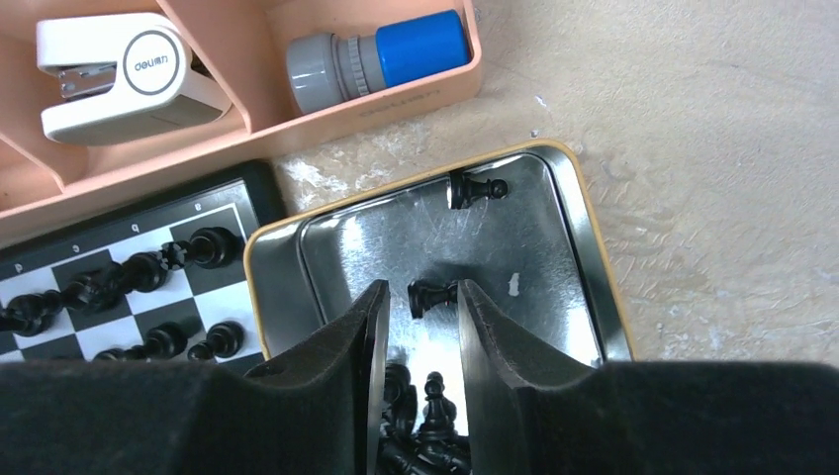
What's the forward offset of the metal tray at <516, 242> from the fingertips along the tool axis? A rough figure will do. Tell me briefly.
About 3 cm, forward only.
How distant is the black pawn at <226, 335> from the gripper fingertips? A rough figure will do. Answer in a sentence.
That's about 9 cm.
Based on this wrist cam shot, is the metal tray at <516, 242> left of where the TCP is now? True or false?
False.
